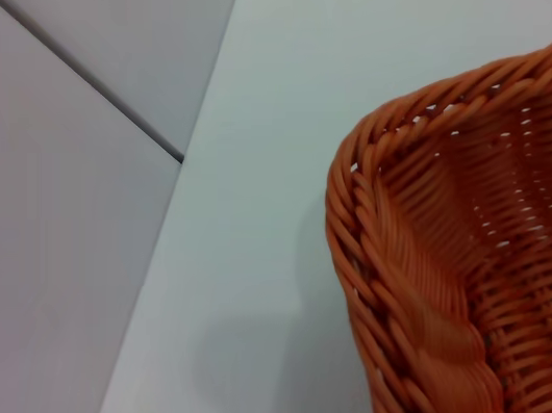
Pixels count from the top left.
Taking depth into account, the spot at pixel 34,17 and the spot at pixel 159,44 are 77 mm apart.
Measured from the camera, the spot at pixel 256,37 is 341 mm away.
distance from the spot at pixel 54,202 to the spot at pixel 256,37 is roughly 148 mm
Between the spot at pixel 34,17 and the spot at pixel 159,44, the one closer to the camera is the spot at pixel 34,17.
